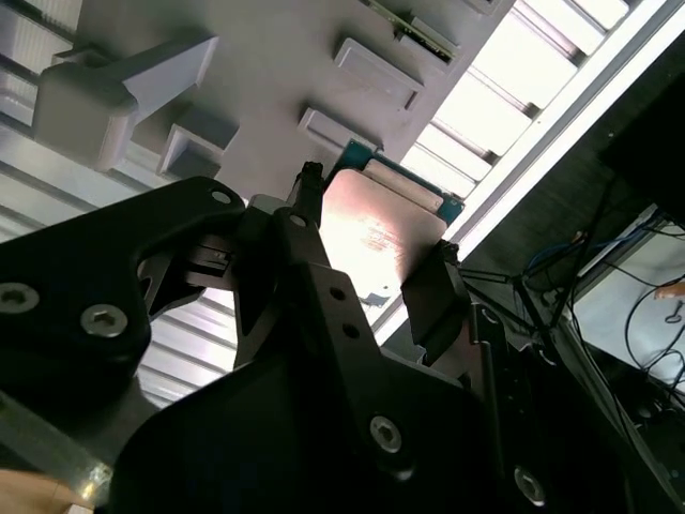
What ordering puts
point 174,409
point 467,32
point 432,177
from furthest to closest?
point 432,177, point 467,32, point 174,409

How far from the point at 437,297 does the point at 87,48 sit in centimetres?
25.8

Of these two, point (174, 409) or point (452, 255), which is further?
point (452, 255)

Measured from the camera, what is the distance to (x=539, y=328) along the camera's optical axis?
108.2 cm

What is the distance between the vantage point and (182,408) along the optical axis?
0.061 meters

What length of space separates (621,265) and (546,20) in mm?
1199

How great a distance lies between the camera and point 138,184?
322mm

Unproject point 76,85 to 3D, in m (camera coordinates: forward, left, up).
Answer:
(0.141, 0.089, 0.057)

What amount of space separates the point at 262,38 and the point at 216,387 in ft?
0.801

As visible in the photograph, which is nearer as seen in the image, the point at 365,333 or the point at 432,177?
the point at 365,333

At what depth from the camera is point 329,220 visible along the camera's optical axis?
138 millimetres

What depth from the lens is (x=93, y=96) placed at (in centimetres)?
14.3

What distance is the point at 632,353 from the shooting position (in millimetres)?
1431

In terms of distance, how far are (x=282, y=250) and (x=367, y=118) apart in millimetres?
207

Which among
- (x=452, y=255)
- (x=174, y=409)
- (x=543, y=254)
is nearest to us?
(x=174, y=409)

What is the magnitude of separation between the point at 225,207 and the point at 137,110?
0.082 m

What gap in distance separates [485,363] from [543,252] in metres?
1.391

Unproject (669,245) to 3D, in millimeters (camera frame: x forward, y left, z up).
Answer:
(1174, -920, 26)

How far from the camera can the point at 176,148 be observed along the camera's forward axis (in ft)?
0.871

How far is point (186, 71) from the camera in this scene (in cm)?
23.6

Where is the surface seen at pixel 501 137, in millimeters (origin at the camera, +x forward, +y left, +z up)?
(295, -112, 82)

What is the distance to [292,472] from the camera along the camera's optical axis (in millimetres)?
60

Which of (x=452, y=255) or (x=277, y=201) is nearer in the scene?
(x=277, y=201)
